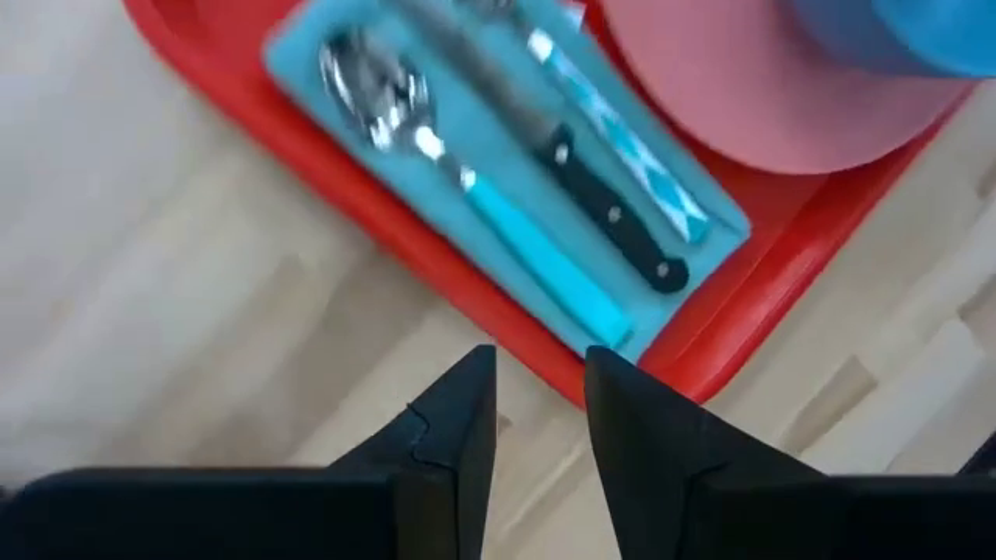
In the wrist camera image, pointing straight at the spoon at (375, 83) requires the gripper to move up.
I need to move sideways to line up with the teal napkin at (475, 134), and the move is 0.9 in left.
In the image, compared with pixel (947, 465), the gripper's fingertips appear higher.
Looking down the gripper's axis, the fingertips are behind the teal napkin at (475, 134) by 5.9 in.
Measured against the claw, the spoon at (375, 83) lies left.
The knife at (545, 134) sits 6.5 in from the gripper's fingertips.
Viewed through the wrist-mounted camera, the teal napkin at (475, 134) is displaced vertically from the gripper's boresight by 1.6 in up.
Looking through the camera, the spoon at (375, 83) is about 8.9 in away.
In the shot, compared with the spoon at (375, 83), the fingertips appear lower.
